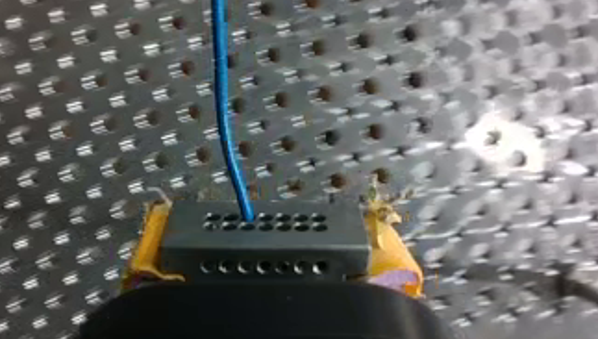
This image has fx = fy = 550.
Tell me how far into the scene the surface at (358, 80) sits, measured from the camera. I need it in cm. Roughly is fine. It's roughly 25 cm from the lens.
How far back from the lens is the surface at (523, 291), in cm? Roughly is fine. Roughly 26 cm.
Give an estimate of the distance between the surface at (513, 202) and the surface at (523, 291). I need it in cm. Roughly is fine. Estimated: 4 cm.
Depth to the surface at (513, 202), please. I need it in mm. Roughly 255 mm.
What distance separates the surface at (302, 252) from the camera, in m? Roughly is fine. That's 0.11 m.
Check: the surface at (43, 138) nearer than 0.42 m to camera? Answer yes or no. yes
